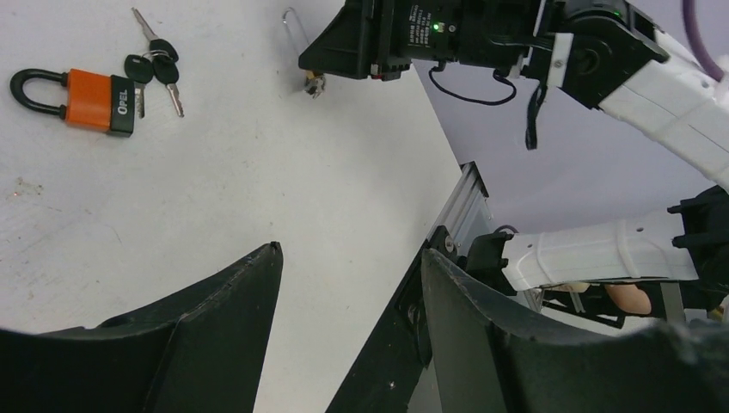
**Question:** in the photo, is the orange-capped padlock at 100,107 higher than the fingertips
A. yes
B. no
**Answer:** A. yes

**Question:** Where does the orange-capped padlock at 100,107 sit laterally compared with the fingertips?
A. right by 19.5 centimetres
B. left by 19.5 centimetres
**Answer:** B. left by 19.5 centimetres

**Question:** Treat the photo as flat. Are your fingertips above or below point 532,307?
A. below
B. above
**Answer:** B. above

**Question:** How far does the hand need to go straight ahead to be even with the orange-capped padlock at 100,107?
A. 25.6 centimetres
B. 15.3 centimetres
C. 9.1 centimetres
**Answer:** B. 15.3 centimetres

